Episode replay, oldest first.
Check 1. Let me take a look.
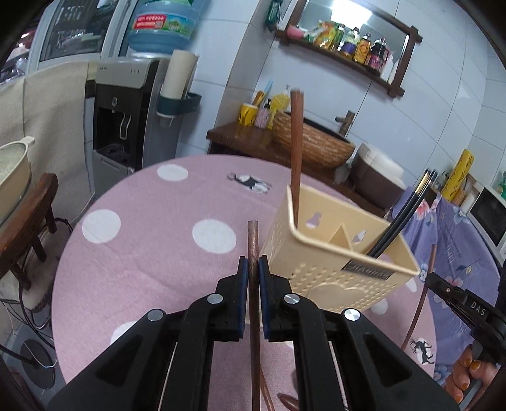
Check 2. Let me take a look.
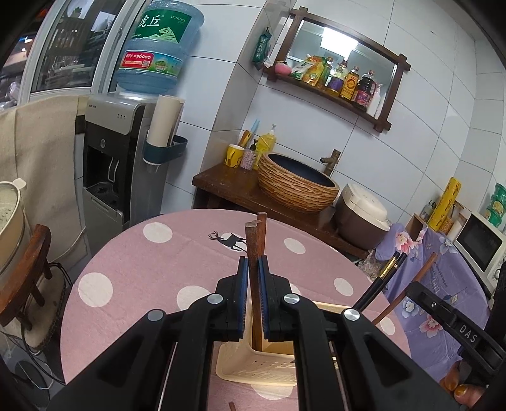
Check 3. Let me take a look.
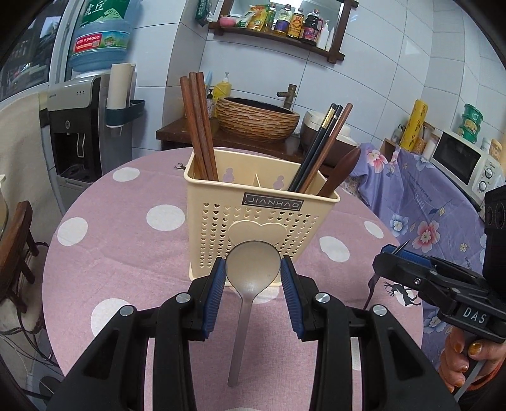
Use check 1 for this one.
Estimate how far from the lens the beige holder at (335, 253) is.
about 4.5 in
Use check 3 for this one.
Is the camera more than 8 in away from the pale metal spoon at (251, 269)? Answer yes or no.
no
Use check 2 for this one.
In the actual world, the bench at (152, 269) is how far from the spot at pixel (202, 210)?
about 10.3 in
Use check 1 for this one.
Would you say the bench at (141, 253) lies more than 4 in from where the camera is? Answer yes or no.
yes
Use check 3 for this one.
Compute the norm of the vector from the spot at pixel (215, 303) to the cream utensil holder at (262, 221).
about 3.8 in
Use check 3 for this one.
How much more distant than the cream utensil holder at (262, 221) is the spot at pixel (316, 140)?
about 1.4 in
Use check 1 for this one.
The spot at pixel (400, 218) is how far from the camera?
about 6.6 in
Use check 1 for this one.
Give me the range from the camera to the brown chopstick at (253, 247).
about 4.9 in
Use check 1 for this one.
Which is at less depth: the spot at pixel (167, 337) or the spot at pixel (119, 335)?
the spot at pixel (167, 337)
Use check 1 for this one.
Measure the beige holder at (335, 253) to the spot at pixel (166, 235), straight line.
about 9.3 in
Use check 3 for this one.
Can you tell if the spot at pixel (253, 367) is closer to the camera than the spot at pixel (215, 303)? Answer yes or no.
no
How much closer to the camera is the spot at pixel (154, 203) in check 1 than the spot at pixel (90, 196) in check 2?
12.5 in
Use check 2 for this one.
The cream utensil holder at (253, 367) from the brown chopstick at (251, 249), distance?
about 5.4 in
